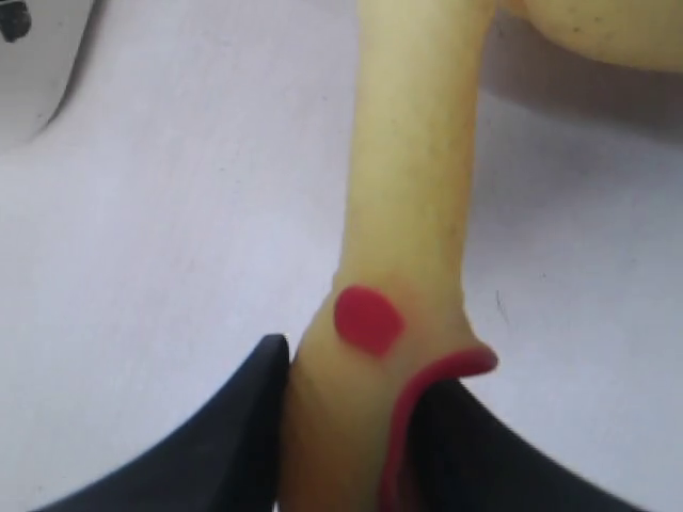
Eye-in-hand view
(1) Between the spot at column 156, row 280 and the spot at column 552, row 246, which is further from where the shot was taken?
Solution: the spot at column 156, row 280
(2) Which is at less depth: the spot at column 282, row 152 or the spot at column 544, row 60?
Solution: the spot at column 544, row 60
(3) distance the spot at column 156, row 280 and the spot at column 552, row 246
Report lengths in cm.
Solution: 14.6 centimeters
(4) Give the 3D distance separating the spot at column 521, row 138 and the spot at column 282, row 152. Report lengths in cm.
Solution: 8.2 centimeters
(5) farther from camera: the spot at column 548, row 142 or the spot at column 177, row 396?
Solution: the spot at column 177, row 396
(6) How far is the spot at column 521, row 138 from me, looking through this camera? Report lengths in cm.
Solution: 16.8 centimeters
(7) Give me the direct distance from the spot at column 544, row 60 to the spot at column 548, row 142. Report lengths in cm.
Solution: 2.6 centimeters
